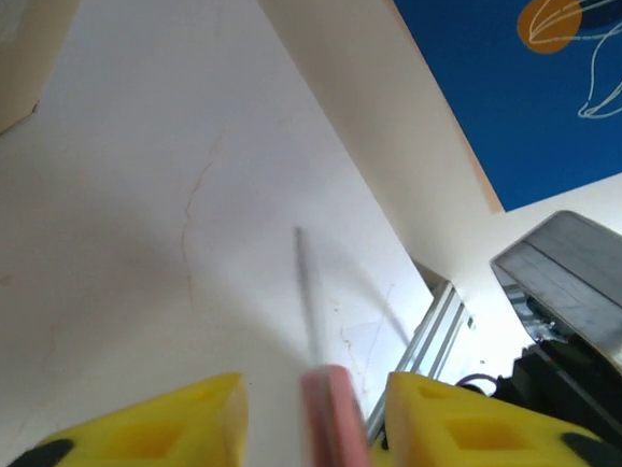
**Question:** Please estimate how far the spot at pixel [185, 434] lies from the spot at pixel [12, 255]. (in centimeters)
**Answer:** 27.2 cm

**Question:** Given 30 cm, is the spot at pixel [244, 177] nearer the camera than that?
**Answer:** nope

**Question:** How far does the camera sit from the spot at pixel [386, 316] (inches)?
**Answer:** 21.0 in

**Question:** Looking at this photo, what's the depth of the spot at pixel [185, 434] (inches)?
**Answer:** 2.6 in

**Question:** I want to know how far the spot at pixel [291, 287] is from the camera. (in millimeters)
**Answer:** 435 mm

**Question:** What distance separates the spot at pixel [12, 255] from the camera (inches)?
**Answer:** 10.8 in

